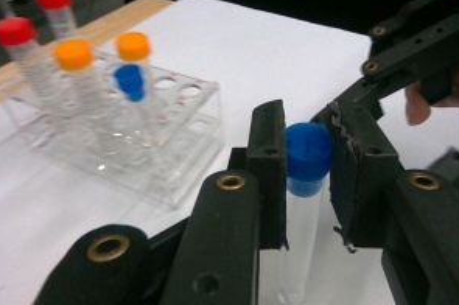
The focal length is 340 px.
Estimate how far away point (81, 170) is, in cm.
28.9
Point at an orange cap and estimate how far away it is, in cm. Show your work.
Pixel: (75, 58)
Opposite edges: (71, 41), (76, 68)
Apparent span = √((76 − 71)² + (68 − 41)²) = 27 px
Actual span ≈ 1.8 cm
Distance = focal length × actual span ÷ apparent span = 340 × 1.8 ÷ 27 = 22.7 cm
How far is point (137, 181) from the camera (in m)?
0.282
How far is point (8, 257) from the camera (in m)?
0.231
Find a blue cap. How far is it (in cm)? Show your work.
Pixel: (308, 136)
Opposite edges: (308, 123), (308, 195)
Apparent span = 195 − 123 = 72 px
Actual span ≈ 2.1 cm
Distance = focal length × actual span ÷ apparent span = 340 × 2.1 ÷ 72 = 9.9 cm
